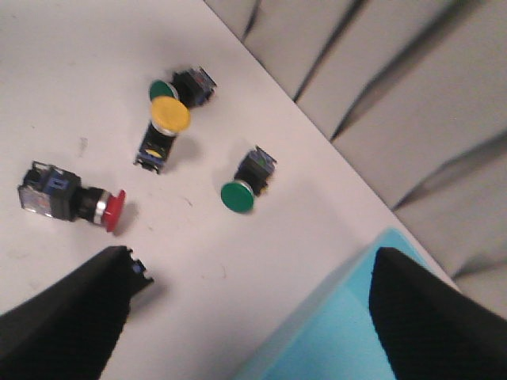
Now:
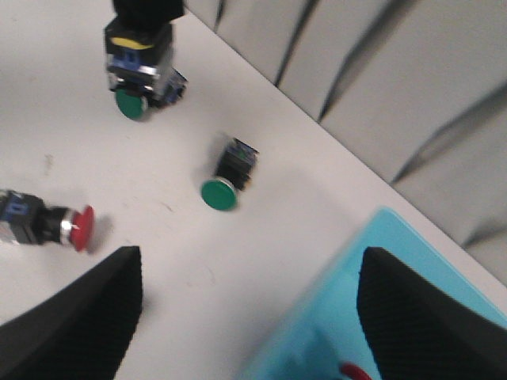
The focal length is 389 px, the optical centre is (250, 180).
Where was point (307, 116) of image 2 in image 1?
[321, 134]
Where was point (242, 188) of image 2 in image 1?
[258, 193]
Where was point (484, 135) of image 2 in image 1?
[487, 174]
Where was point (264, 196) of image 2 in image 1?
[277, 204]
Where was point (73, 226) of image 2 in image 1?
[106, 207]
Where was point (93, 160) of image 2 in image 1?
[124, 148]
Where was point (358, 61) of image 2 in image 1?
[379, 90]
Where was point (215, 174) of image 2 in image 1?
[235, 177]
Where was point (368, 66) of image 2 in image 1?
[388, 97]
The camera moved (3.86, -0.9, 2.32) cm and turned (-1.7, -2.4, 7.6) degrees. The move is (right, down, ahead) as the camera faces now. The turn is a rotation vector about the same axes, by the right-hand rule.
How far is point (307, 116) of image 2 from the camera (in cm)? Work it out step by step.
Match in image 1: (321, 134)
Lens distortion: small
With the camera's turn undone = (321, 134) rotated by (1.7, 2.4, -7.6) degrees = (331, 112)
Disparity in x = 331 − 307 = 24 px
Pixels from centre = 331 − 250 = 81 px
Depth = (focal length × move right − pixels from centre × move ahead) ÷ disparity = (389 × 3.86 − 81 × 2.32) ÷ 24 = (1501.54 − 187.92) ÷ 24 = 1313.62 ÷ 24 = 54.7 cm
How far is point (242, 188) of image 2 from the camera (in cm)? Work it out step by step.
Match in image 1: (258, 193)
Lens distortion: small
With the camera's turn undone = (258, 193) rotated by (1.7, 2.4, -7.6) degrees = (275, 179)
Disparity in x = 275 − 242 = 33 px
Pixels from centre = 275 − 250 = 25 px
Depth = (focal length × move right − pixels from centre × move ahead) ÷ disparity = (389 × 3.86 − 25 × 2.32) ÷ 33 = (1501.54 − 58) ÷ 33 = 1443.54 ÷ 33 = 43.7 cm
